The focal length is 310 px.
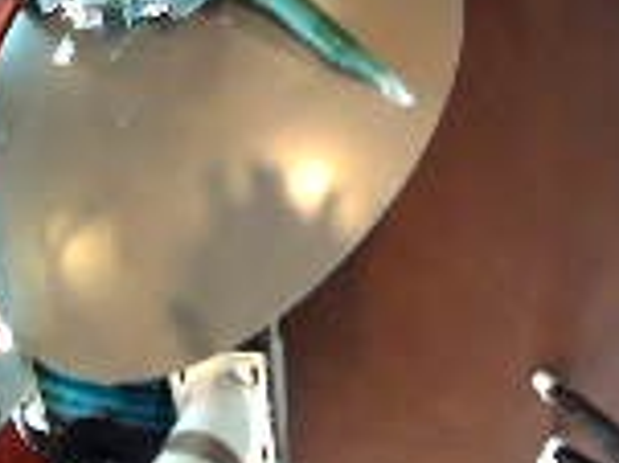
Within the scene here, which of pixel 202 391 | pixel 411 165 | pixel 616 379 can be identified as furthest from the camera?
pixel 616 379

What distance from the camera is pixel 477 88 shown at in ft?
3.33

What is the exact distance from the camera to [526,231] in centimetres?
102.8

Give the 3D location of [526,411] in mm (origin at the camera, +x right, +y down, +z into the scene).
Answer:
(924, 868, 1027)

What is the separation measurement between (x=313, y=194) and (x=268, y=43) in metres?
0.19

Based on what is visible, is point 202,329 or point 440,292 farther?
point 440,292

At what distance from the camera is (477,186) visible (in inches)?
40.52

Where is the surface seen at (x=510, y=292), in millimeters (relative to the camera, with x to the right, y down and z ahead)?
(783, 248, 1033)

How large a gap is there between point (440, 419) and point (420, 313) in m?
0.49

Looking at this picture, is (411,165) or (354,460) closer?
(411,165)

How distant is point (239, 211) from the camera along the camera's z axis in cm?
34.9

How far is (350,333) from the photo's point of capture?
3.435 feet

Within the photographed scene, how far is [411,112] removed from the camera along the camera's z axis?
0.34 m

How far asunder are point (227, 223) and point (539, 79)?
1381mm

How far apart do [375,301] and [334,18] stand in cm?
88.1

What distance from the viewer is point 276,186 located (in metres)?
0.35

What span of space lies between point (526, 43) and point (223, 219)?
1.43 m

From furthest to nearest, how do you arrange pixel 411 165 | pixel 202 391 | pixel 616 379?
1. pixel 616 379
2. pixel 202 391
3. pixel 411 165

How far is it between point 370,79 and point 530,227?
1.08m

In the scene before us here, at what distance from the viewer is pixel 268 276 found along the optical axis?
0.35 meters

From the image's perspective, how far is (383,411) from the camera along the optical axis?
1.05 meters

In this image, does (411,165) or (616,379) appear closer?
(411,165)

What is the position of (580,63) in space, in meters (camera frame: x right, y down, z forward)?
(1.187, -0.916, 1.008)
